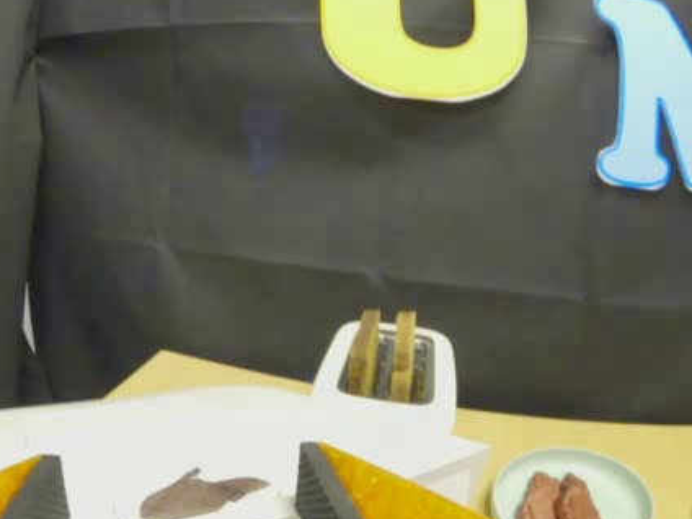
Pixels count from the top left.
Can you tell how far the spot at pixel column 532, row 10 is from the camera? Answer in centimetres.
64.9 centimetres
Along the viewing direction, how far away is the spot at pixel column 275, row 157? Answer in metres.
0.758 metres
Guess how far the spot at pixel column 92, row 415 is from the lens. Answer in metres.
0.341 metres
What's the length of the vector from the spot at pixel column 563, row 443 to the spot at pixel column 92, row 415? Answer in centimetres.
61.7 centimetres
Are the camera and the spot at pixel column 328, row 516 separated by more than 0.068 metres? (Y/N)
Y
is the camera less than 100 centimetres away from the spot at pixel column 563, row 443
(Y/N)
Y
